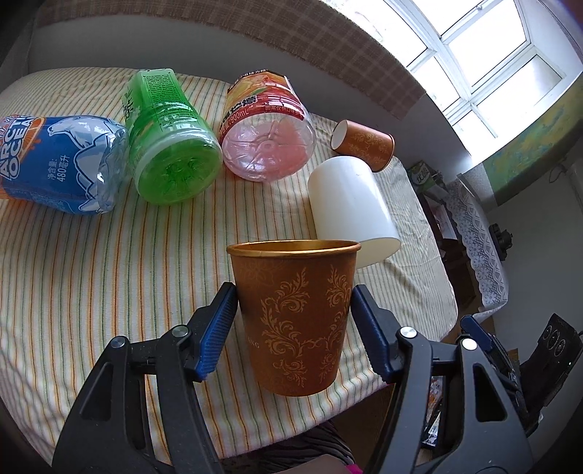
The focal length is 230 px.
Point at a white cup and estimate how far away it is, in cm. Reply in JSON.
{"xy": [349, 208], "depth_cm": 17.5}
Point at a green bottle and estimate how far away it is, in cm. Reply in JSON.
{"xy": [175, 152], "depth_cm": 11.3}
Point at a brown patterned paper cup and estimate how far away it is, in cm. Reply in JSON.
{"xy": [294, 287], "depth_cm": 9.0}
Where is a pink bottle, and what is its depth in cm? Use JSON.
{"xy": [266, 135], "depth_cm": 16.6}
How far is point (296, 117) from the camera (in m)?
0.15
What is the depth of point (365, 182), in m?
0.19
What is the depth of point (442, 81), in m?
1.11
